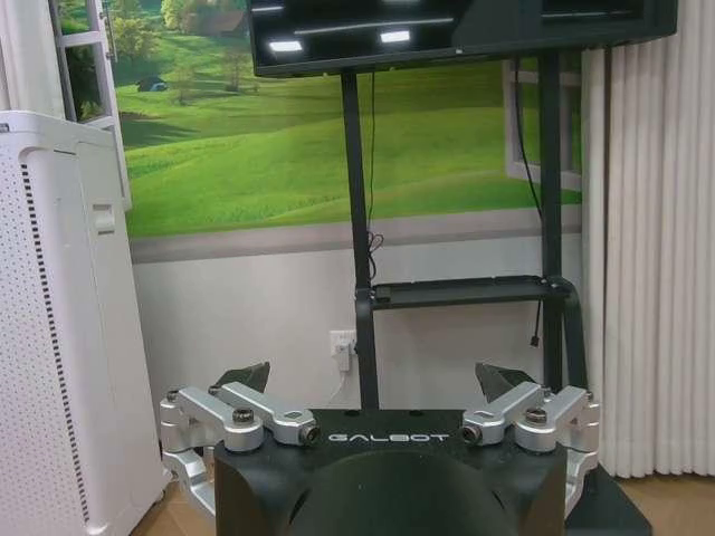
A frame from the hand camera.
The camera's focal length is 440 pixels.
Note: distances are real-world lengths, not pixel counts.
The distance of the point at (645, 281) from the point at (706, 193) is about 25.8 centimeters.
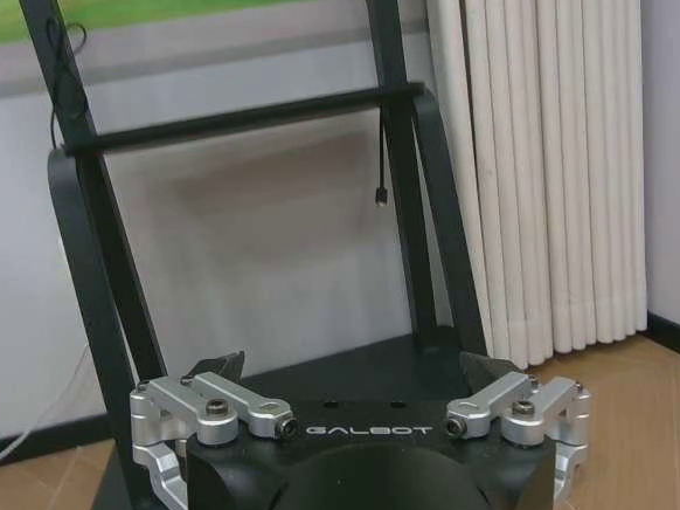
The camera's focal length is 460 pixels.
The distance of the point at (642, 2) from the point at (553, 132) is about 28.8 centimeters.
